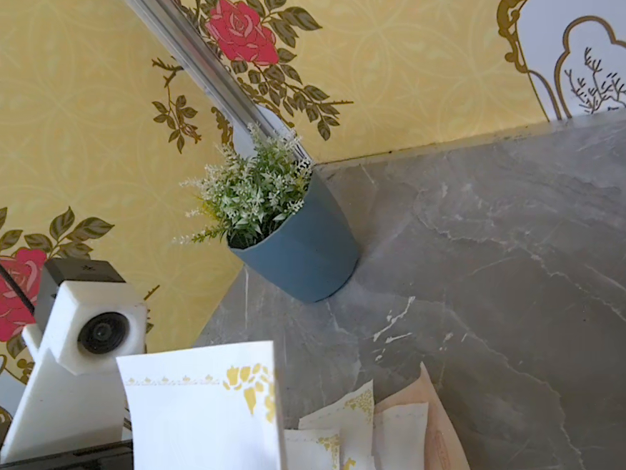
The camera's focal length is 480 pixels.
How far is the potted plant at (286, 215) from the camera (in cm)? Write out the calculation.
Physical span ≈ 20.1 cm
Edge pixels: (205, 171), (358, 255)
Span in pixels = √((358 − 205)² + (255 − 171)²) = 175 px
Depth = focal length × physical span ÷ span in pixels = 480 × 20.1 ÷ 175 = 55.1 cm
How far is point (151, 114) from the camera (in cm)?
75.7
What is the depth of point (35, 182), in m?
0.67
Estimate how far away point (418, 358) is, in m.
0.46
